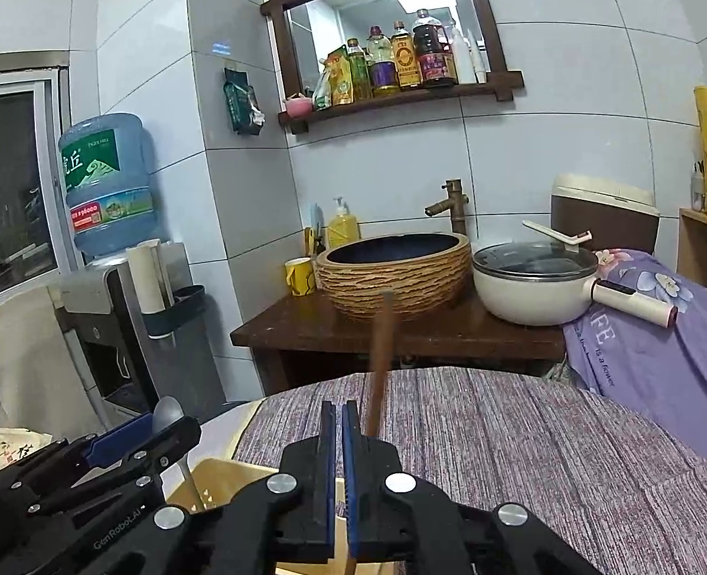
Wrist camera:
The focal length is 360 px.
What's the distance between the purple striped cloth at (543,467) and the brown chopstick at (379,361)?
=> About 32.6 cm
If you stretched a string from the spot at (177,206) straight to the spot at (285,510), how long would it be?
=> About 102.4 cm
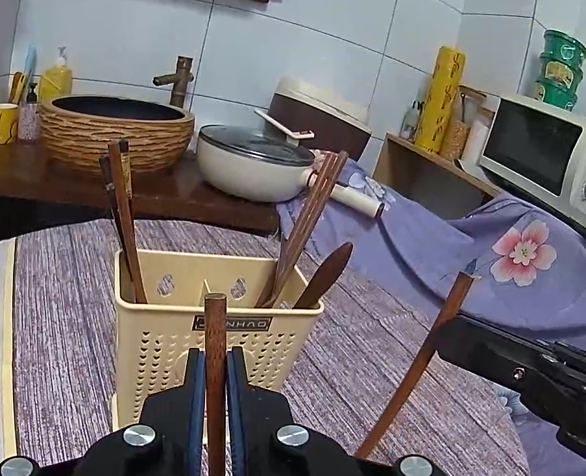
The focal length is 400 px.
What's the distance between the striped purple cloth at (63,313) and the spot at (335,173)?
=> About 33.0 cm
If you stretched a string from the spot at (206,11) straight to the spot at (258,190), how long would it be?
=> About 62.4 cm
